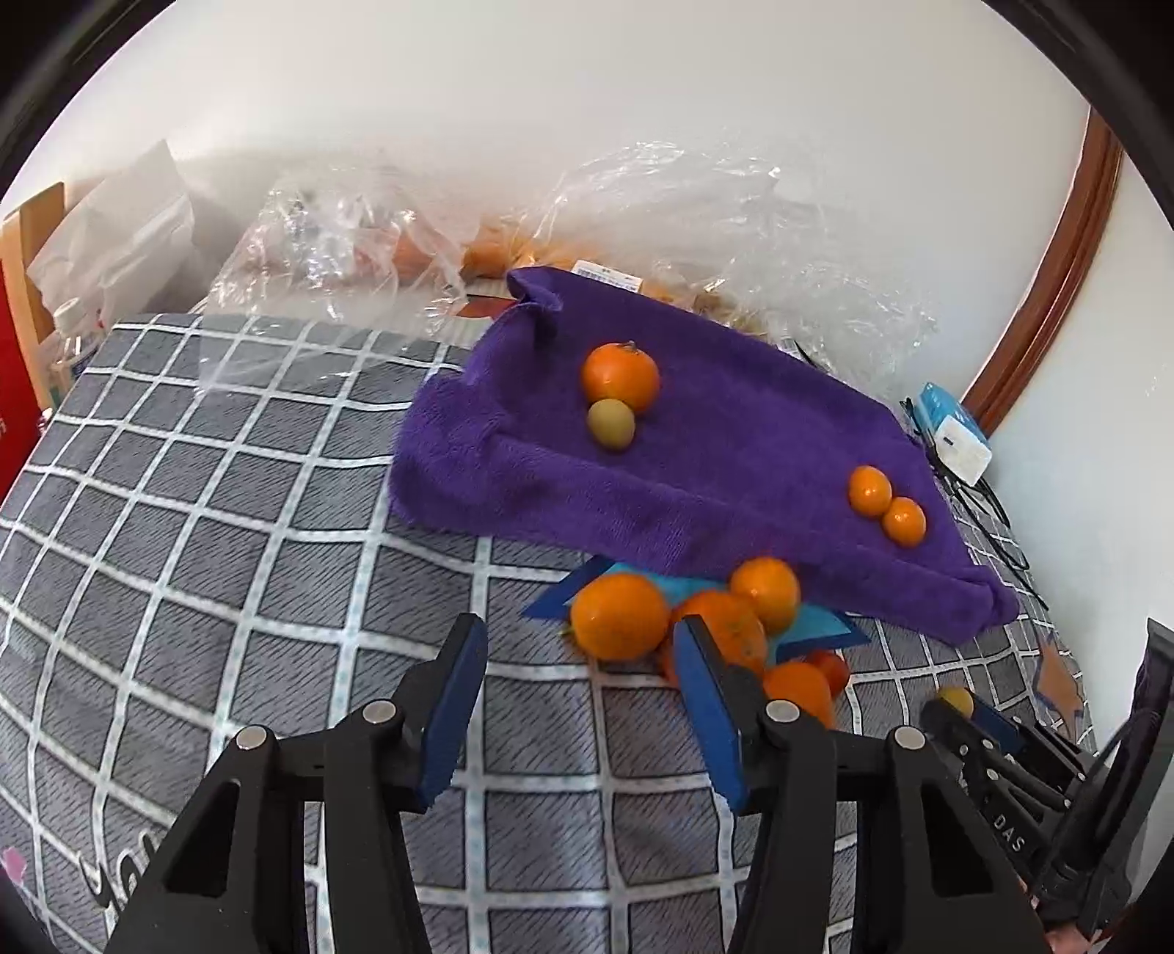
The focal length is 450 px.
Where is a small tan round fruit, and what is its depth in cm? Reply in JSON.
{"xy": [609, 419], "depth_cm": 21.1}
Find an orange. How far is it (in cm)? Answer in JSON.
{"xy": [764, 581], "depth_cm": 16.5}
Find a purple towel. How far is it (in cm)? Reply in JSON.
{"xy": [743, 455], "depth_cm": 25.7}
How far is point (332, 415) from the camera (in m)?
0.189
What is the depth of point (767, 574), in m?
0.166
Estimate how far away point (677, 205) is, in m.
0.333
